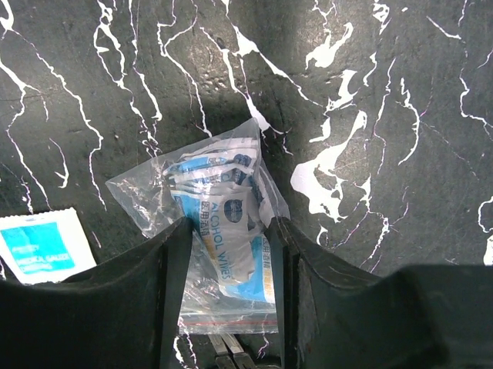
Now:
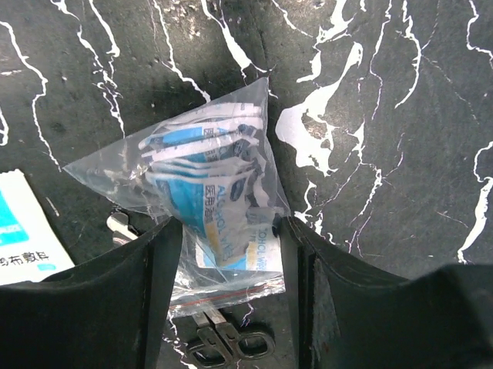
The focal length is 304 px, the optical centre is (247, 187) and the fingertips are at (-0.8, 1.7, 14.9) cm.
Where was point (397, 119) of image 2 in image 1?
[400, 174]
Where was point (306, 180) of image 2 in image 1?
[318, 225]
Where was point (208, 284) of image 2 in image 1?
[224, 308]
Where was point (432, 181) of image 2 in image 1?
[438, 230]
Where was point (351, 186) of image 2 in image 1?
[360, 232]
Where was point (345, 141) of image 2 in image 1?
[353, 192]
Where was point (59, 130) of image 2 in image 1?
[108, 176]
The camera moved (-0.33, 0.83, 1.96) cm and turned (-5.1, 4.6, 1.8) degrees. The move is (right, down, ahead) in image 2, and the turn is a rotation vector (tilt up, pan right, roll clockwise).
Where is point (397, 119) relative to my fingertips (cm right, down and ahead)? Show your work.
Match in image 1: (400, 174)
Lens distortion: small
With the camera's turn undone = (400, 174) rotated by (5.1, -4.6, -1.8) degrees = (371, 143)
Parallax in x = 371 − 397 = -26 px
Pixels from centre = 371 − 247 = 124 px
Depth = (focal length × move right − pixels from centre × move ahead) / parallax = (304 × (-0.33) − 124 × 1.96) / (-26) = (-100.32 − 243.04) / (-26) = -343.36 / (-26) = 13.2 cm
Right of the camera = (x − centre x) × depth / focal length = (397 − 247) × 13.2 / 304 = 6.5 cm
Down from the camera = (y − centre y) × depth / focal length = (119 − 187) × 13.2 / 304 = -3.0 cm
From the fingertips = (right, down, depth) − fingertips = (6.5, -3.0, 13.2) − (-0.8, 1.7, 14.9) = (7.3, -4.7, -1.7) cm
If I closed now, would that point be between the fingertips? no
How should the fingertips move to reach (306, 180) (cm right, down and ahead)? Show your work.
Match in image 1: (318, 225)
Lens distortion: small
With the camera's turn undone = (318, 225) rotated by (5.1, -4.6, -1.8) degrees = (293, 196)
Parallax in y = 196 − 180 = 16 px
Pixels from centre = 196 − 187 = 9 px
Depth = (focal length × move down − pixels from centre × move ahead) / parallax = (304 × 0.83 − 9 × 1.96) / 16 = (252.32 − 17.64) / 16 = 234.68 / 16 = 14.7 cm
Right of the camera = (x − centre x) × depth / focal length = (306 − 247) × 14.7 / 304 = 2.9 cm
Down from the camera = (y − centre y) × depth / focal length = (180 − 187) × 14.7 / 304 = -0.3 cm
From the fingertips = (right, down, depth) − fingertips = (2.9, -0.3, 14.7) − (-0.8, 1.7, 14.9) = (3.7, -2.0, -0.2) cm
If I closed now, would that point be between the fingertips? maybe
